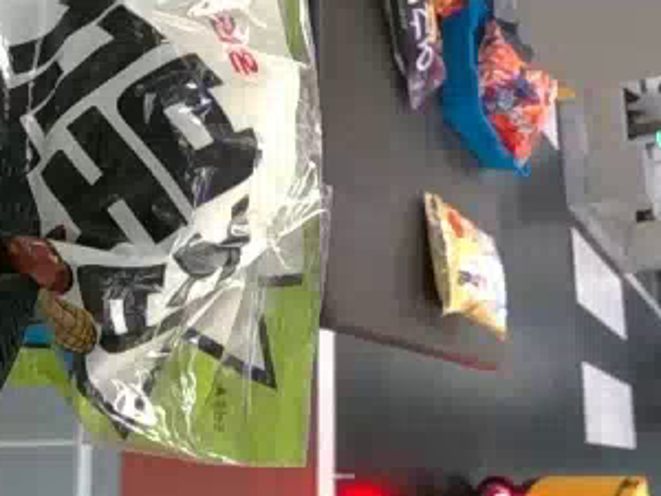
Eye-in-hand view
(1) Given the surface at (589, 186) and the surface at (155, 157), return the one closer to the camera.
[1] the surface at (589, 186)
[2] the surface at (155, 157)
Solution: 2
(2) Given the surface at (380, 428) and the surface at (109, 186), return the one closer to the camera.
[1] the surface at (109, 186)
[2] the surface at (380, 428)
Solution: 1
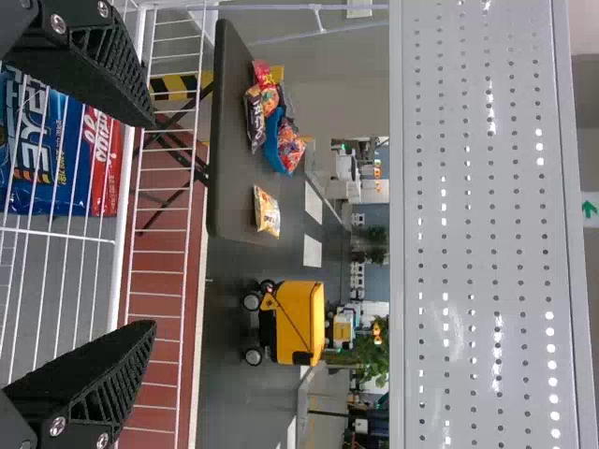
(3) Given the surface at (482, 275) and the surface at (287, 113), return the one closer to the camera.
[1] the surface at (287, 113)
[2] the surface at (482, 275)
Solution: 2
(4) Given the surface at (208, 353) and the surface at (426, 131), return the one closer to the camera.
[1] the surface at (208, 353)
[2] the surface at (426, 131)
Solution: 2
